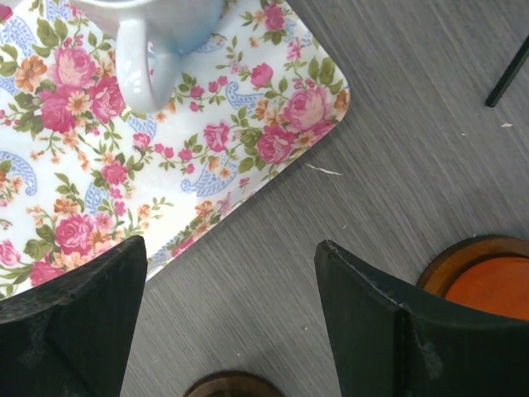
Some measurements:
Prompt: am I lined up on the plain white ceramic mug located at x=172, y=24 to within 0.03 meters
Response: No

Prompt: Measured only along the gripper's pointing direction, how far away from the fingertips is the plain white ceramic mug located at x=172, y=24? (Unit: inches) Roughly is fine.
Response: Around 4 inches forward.

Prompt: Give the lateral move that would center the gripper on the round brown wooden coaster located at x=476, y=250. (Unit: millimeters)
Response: Roughly 161 millimeters to the right.

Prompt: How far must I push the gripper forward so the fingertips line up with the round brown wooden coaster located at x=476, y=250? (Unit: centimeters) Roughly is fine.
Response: Approx. 4 centimeters.

